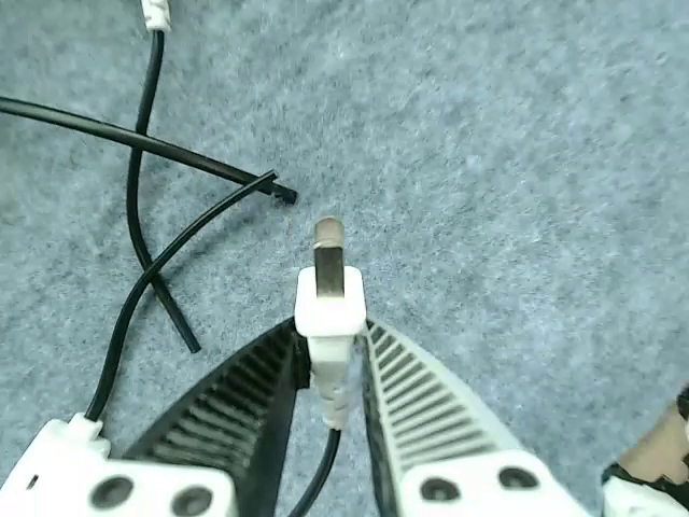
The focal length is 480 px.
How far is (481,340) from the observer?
20.2cm

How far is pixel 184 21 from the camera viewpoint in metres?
0.186

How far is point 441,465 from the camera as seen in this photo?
0.255 ft

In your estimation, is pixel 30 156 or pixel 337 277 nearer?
pixel 337 277

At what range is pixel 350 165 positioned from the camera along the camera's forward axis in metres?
0.193

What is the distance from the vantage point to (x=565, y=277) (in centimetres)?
20.0

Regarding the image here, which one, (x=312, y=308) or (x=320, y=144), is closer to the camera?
(x=312, y=308)

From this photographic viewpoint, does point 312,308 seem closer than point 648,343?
Yes

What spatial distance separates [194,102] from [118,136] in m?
0.035

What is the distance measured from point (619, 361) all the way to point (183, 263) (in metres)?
0.184

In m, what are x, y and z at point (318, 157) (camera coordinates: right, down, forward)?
(-0.010, -0.040, 0.193)

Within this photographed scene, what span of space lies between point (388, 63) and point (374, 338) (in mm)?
119

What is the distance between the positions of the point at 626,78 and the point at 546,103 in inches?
1.28

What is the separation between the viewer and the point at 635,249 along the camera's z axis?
19.9 cm

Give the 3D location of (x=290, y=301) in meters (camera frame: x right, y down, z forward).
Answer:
(-0.022, 0.017, 0.200)

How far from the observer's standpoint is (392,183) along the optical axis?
0.194m

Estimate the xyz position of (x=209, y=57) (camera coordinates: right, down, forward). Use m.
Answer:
(-0.052, -0.077, 0.188)

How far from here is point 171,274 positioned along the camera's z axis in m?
0.198

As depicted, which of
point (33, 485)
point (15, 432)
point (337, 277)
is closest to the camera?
point (337, 277)

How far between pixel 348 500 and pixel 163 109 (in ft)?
0.584

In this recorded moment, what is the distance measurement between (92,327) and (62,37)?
114 millimetres

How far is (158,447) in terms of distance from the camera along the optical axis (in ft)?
0.268

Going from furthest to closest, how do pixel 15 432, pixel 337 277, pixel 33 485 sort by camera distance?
pixel 15 432
pixel 33 485
pixel 337 277
